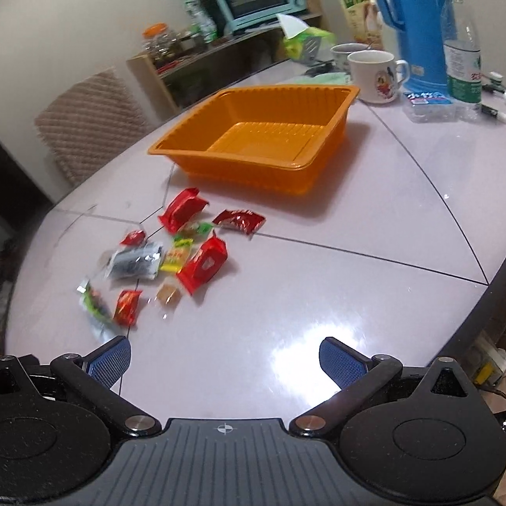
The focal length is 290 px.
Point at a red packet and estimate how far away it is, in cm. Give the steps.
Position in the image: (187, 204)
Opposite edges: (163, 225), (198, 195)
Size in pixels = √((198 − 163)² + (225 − 195)²) = 46 px
True size ≈ 6.2 cm
Depth = focal length × true size ÷ size in pixels = 290 × 6.2 ÷ 46 = 39.1 cm
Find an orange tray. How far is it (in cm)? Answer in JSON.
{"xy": [271, 137], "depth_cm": 43.3}
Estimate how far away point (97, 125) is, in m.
1.060
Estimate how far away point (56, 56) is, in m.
0.916
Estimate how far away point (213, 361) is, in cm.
25.9
